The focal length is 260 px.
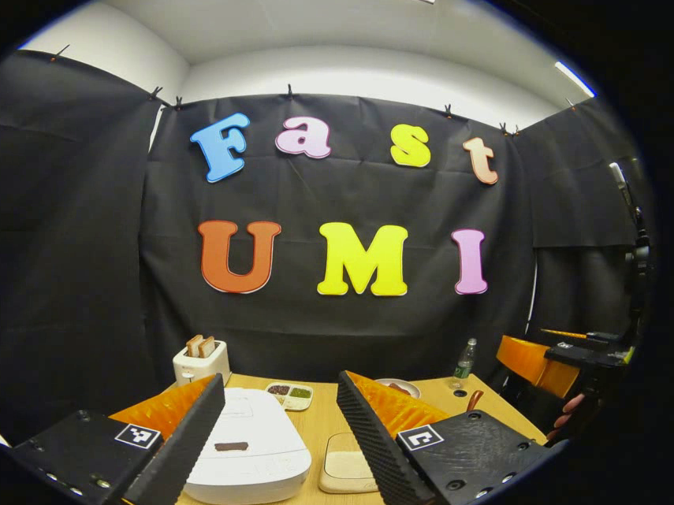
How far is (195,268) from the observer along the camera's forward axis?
827 millimetres

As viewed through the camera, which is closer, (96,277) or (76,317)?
(76,317)

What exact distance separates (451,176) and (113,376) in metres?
1.564

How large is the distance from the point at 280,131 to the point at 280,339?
929 mm

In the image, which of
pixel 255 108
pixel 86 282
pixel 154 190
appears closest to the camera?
pixel 86 282

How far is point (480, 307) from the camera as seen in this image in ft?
2.799

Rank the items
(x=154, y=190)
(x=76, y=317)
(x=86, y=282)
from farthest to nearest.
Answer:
1. (x=154, y=190)
2. (x=86, y=282)
3. (x=76, y=317)

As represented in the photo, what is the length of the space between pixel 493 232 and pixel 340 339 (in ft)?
2.483

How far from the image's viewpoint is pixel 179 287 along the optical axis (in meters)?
0.797

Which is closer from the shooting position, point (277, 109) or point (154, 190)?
point (154, 190)

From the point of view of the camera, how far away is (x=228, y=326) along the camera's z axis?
0.814 meters

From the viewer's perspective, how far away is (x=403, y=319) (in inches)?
35.42

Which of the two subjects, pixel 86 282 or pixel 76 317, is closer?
pixel 76 317

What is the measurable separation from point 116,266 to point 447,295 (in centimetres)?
122.5

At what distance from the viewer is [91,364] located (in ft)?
1.452

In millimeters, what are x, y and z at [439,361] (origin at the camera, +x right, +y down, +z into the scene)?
(437, 479, 874)

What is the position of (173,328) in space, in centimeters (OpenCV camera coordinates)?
(-62.8, 33.9, 78.9)

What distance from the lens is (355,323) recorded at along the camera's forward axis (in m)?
0.885

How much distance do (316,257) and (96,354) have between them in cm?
90.2

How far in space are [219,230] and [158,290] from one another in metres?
0.376

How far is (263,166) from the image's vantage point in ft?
2.958

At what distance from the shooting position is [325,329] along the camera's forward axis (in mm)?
866

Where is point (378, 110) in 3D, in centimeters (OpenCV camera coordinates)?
(21.9, -71.3, 95.1)
